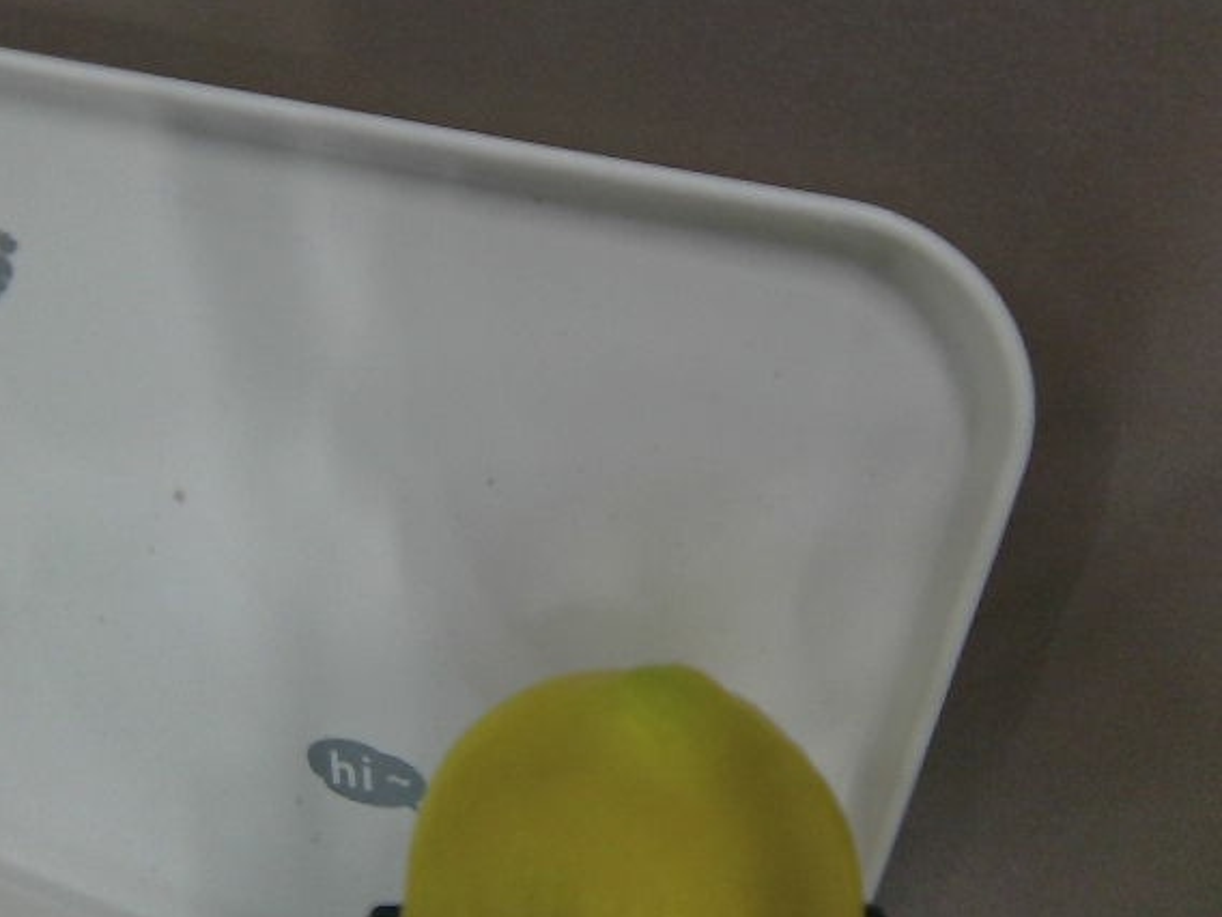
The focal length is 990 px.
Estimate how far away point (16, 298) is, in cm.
20.7
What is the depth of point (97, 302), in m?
0.20
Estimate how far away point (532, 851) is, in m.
0.12
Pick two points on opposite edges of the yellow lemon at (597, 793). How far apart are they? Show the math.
Actual span ≈ 5.7 cm
Edge pixels: (429, 793), (831, 793)
Span in pixels = 831 − 429 = 402 px
